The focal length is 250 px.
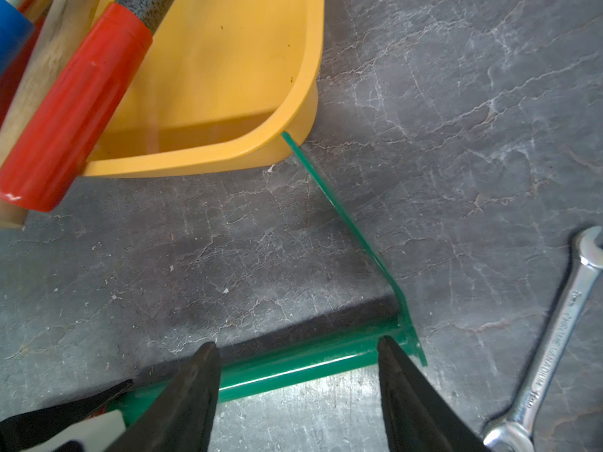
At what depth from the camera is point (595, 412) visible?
0.144 metres

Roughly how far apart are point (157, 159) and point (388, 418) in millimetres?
148

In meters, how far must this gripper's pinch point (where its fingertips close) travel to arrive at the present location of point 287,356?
0.082

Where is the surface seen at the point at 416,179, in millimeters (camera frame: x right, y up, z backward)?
(76, 29, -170)

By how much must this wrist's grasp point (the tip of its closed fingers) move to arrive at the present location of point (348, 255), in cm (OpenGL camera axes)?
(3.4, 2.9, -8.1)

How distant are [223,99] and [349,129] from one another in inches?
4.14

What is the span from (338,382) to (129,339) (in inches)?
6.98

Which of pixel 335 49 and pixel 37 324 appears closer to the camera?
pixel 335 49

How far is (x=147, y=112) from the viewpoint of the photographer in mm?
218

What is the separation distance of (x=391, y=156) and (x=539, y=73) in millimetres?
97

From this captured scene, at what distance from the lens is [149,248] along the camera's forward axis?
216 millimetres

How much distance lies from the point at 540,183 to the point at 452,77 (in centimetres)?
8.2

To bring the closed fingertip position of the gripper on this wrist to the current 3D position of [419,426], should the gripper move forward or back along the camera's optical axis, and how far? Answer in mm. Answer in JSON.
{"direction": "back", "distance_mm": 29}

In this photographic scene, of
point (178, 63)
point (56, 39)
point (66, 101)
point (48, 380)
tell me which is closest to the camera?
point (66, 101)

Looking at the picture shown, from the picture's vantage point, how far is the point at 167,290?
0.209 m

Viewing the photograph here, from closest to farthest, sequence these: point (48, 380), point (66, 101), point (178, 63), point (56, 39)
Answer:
point (66, 101) < point (56, 39) < point (178, 63) < point (48, 380)

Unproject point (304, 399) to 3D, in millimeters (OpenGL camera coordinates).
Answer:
(2, -112, -179)

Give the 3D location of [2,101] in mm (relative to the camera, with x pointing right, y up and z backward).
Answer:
(-175, 68, -141)

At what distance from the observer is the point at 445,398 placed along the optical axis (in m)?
0.160

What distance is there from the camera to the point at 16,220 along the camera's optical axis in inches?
5.28

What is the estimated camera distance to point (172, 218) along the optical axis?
0.695 feet

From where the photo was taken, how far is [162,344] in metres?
0.207

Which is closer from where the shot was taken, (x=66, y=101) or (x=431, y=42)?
(x=66, y=101)

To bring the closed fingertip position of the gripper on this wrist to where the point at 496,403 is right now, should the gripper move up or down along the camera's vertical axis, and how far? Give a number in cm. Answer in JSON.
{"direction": "down", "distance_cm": 4.9}

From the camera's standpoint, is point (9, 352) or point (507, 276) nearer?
point (507, 276)

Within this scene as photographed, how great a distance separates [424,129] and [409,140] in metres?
0.012

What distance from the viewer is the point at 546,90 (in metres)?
0.156
